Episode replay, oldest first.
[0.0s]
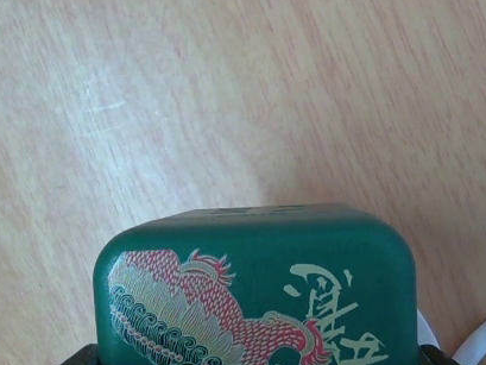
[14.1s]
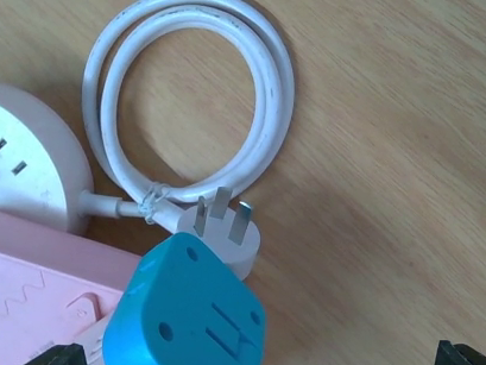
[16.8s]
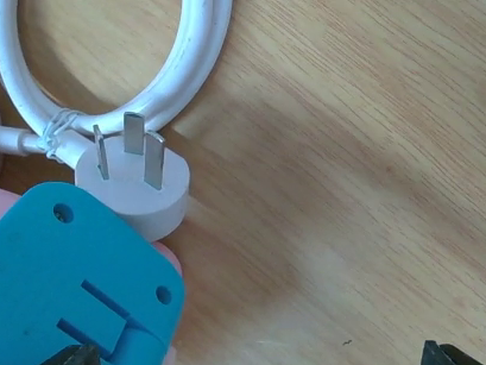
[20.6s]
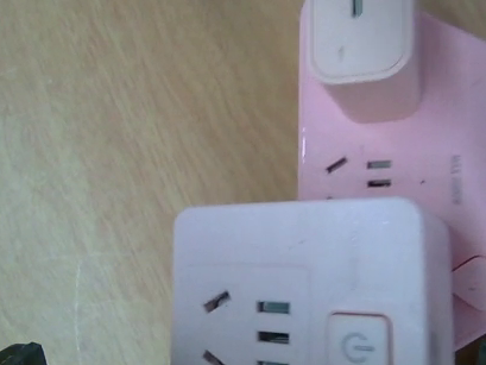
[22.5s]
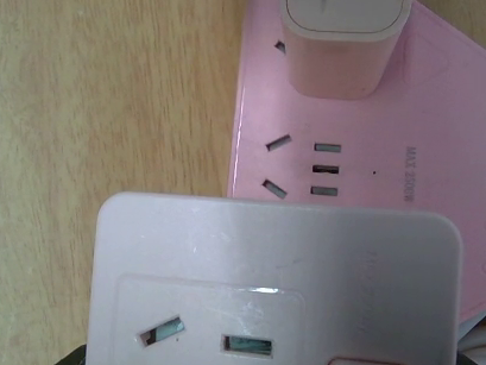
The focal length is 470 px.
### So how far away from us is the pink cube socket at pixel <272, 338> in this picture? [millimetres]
~70 millimetres

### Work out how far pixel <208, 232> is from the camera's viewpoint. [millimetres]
~74 millimetres

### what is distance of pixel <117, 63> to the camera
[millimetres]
~167 millimetres

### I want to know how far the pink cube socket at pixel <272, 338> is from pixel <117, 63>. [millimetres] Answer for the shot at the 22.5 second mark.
~126 millimetres

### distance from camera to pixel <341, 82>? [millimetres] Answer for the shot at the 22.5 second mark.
~120 millimetres

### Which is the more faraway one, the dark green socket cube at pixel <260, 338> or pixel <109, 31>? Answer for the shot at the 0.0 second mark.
pixel <109, 31>

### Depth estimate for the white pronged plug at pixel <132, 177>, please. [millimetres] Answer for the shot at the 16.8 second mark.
~142 millimetres

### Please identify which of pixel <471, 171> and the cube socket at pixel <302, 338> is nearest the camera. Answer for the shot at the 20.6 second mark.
the cube socket at pixel <302, 338>

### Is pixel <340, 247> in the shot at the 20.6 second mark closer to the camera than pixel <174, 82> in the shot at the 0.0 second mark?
yes

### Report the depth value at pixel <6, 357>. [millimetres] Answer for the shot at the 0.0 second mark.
~200 millimetres

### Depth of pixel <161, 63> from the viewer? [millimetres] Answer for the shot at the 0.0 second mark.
~173 millimetres

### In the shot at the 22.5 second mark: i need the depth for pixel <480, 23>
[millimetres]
~198 millimetres

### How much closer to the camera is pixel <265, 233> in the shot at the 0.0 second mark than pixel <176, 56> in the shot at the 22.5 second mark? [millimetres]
93 millimetres

